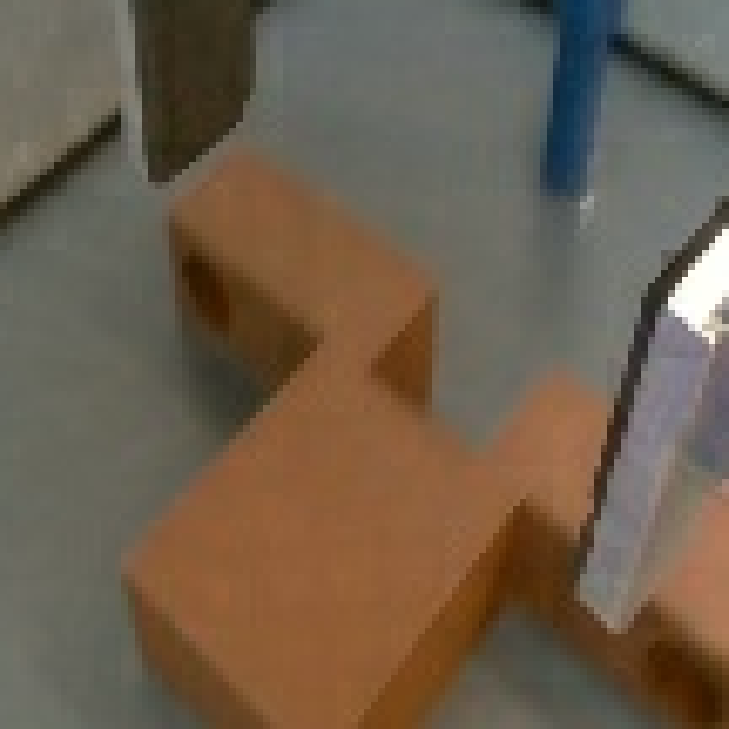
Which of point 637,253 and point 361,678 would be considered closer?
point 361,678

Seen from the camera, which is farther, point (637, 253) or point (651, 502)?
point (637, 253)

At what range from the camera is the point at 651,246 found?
0.334m

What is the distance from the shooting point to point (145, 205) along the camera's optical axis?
1.127 feet

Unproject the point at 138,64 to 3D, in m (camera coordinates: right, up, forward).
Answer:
(-0.035, 0.035, 0.168)

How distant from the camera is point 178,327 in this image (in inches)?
12.39

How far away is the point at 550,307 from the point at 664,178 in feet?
0.201

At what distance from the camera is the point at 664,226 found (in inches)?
13.33

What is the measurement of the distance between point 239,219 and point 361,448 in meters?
0.071

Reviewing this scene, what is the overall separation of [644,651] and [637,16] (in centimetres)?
20.3

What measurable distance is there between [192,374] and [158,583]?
0.083m

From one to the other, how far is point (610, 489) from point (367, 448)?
0.122 m

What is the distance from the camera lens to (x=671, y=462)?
124 mm

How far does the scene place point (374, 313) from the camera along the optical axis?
27.4cm

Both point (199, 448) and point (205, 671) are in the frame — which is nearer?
point (205, 671)

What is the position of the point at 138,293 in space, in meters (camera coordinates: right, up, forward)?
(-0.069, 0.016, 0.322)

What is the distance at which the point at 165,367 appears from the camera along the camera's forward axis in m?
0.305

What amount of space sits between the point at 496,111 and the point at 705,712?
184 millimetres

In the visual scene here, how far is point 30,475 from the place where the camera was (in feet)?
0.932

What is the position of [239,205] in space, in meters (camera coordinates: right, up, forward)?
(-0.035, 0.032, 0.296)

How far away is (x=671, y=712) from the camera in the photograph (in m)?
0.238

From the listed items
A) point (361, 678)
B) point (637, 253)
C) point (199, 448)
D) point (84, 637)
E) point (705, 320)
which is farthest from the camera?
point (637, 253)

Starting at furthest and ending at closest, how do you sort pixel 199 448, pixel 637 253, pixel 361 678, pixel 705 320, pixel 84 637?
pixel 637 253, pixel 199 448, pixel 84 637, pixel 361 678, pixel 705 320
